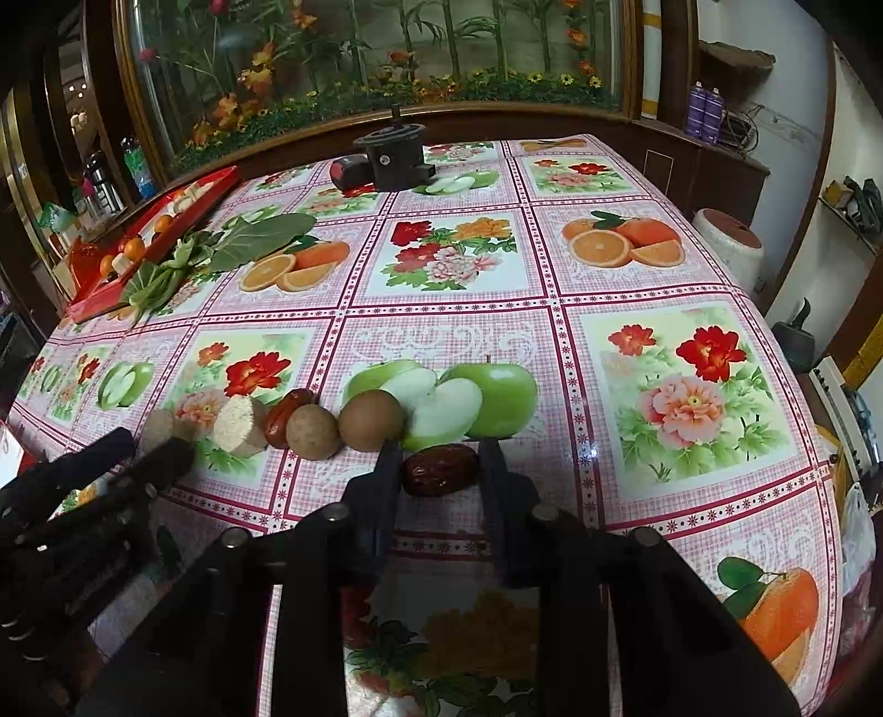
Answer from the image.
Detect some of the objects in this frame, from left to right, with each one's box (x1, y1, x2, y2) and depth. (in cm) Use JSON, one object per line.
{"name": "green leafy vegetable", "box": [208, 213, 316, 271], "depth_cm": 26.6}
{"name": "small orange fruit", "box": [239, 254, 295, 292], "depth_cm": 23.1}
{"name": "small orange fruit", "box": [276, 263, 337, 292], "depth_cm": 21.8}
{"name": "black lidded pot", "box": [354, 104, 435, 192], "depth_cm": 27.5}
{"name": "small orange fruit", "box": [561, 218, 597, 242], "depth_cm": 21.4}
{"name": "small orange fruit", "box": [568, 229, 632, 268], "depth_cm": 19.4}
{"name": "small orange fruit", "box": [613, 218, 681, 247], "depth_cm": 19.8}
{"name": "small orange fruit", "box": [630, 240, 685, 267], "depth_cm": 17.7}

